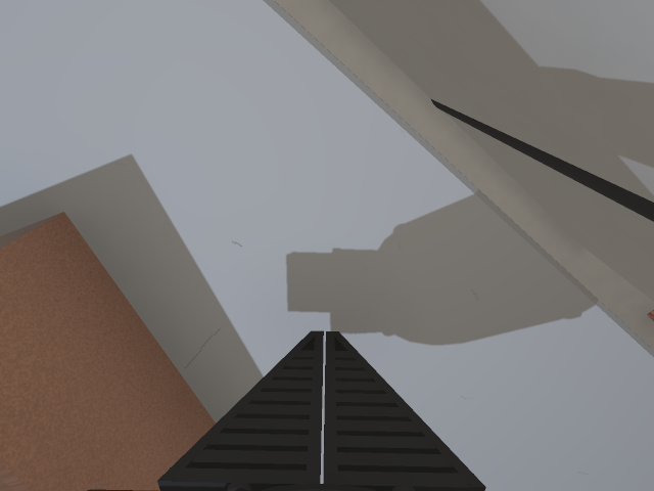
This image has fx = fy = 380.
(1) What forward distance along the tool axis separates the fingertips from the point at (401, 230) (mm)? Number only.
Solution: 16
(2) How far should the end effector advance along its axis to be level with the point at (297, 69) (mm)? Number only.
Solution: 16
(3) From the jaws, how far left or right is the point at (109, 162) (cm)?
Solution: left by 7.4
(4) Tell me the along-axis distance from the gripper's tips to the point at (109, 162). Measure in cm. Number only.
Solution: 1.7
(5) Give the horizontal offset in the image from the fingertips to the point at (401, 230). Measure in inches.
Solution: right by 1.1
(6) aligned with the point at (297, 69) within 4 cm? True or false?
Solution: false
